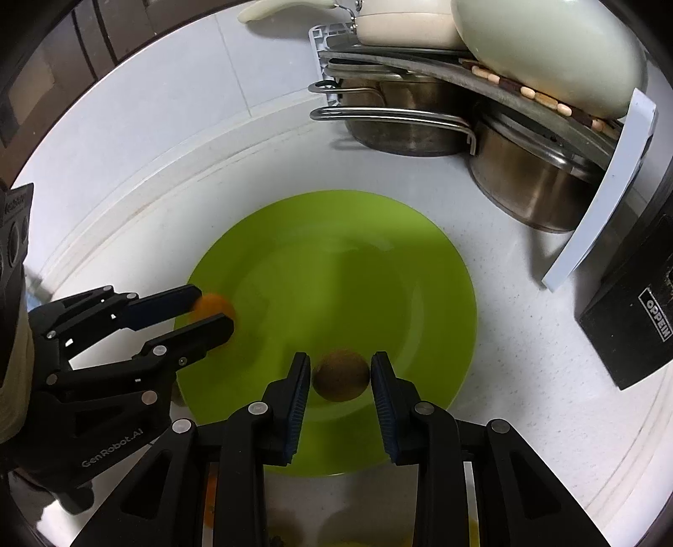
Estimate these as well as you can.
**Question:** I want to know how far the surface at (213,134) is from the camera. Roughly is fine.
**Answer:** around 32 cm

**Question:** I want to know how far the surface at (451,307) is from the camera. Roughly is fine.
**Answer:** around 15 cm

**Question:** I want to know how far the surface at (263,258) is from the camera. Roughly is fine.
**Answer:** around 21 cm

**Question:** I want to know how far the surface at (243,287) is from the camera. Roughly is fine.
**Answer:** around 20 cm

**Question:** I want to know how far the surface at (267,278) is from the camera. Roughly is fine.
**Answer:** around 20 cm

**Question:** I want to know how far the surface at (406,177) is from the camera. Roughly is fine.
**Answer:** around 25 cm

